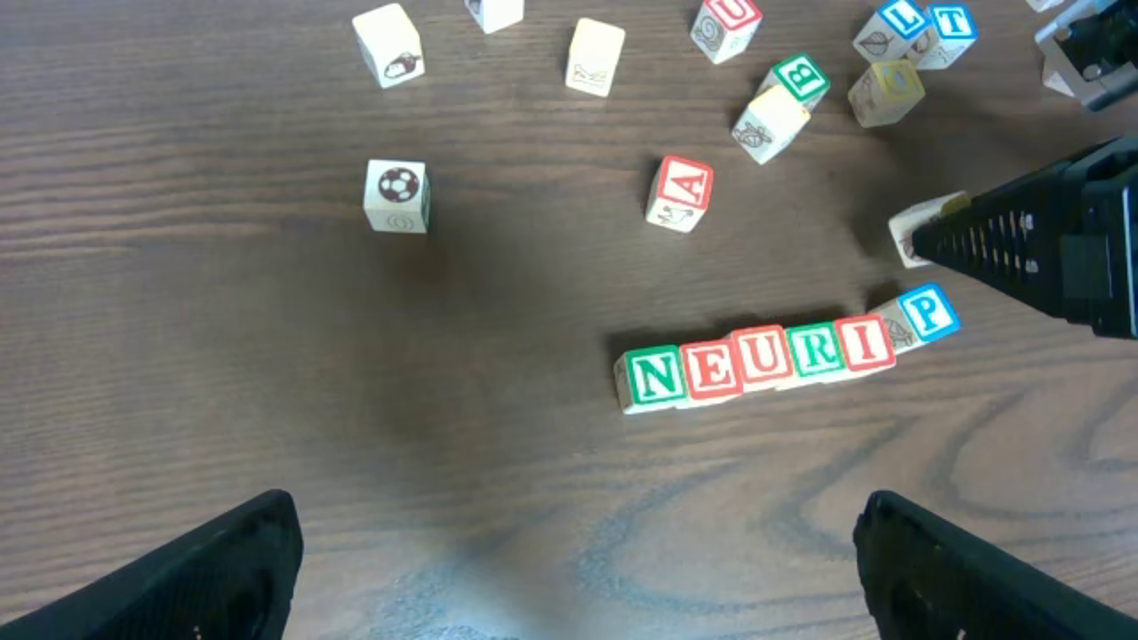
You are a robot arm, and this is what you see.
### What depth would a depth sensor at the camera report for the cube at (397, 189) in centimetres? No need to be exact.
31

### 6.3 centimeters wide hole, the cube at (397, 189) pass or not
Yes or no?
Yes

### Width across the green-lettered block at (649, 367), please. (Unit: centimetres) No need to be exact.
3

